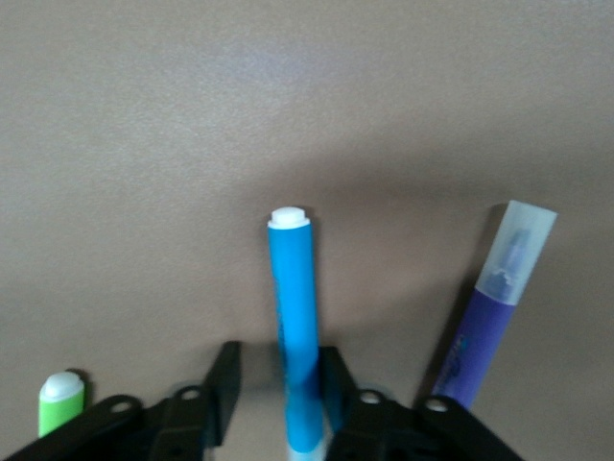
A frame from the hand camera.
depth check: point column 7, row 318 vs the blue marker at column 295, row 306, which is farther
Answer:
point column 7, row 318
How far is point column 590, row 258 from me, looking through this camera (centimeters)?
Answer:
13.8
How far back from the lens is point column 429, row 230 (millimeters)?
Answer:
141
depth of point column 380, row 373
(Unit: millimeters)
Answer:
154
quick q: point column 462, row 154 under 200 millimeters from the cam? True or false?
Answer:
true
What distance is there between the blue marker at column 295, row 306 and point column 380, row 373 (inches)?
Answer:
1.9
